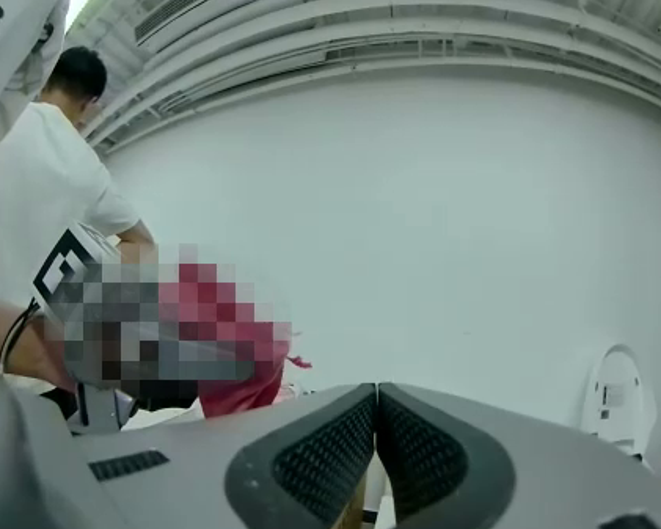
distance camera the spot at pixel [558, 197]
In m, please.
About 0.84 metres
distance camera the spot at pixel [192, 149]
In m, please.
About 1.75 metres
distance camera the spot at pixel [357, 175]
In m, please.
About 1.21 metres
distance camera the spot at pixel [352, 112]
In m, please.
About 1.31 metres
